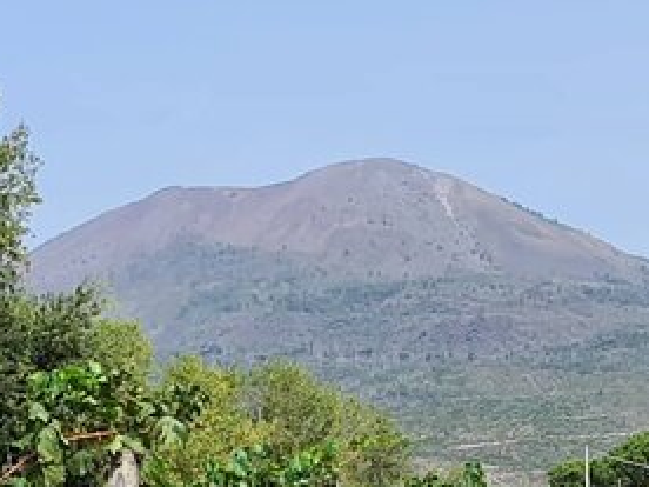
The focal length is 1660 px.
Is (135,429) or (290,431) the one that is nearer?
(135,429)

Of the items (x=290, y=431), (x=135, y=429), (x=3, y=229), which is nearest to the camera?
(x=135, y=429)

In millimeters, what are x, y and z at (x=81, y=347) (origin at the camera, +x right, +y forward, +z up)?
(-4816, 33090, -2057)

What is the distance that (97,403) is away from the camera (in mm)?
6143

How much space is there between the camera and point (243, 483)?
909 cm

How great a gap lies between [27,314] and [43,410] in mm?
27774

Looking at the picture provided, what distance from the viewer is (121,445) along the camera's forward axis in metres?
5.91

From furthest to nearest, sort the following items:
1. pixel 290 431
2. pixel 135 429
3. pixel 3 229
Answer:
pixel 290 431 > pixel 3 229 > pixel 135 429

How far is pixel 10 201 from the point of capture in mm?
35875

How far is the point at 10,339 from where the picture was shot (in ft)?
105

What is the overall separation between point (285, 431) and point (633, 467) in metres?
16.9

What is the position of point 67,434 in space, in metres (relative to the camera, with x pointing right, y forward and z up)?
(-0.97, 6.27, -0.72)

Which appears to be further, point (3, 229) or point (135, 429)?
point (3, 229)

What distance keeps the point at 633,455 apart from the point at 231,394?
77.2 ft

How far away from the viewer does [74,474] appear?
6.52 metres

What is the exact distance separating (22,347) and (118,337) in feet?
43.5

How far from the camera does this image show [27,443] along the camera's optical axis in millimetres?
6231

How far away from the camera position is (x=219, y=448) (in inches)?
1612

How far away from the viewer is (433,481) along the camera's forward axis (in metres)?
10.7

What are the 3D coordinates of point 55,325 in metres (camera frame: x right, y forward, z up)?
(-5.32, 33.08, -1.64)

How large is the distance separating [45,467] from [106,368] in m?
0.73

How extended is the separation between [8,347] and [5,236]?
12.9 feet
